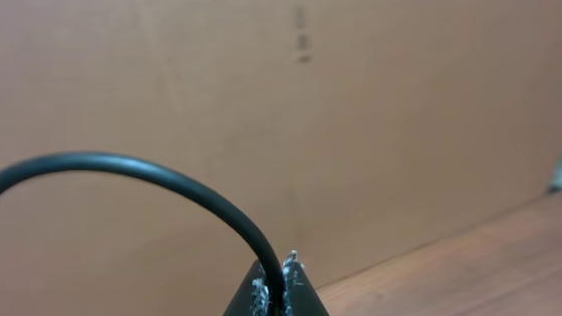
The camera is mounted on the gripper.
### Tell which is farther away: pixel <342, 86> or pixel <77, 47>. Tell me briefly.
I'd go with pixel <342, 86>.

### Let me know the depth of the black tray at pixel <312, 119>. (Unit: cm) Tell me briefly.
I can't tell, because I don't see any black tray.

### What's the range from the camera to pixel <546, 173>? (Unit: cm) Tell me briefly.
Looks like 79.8 cm.

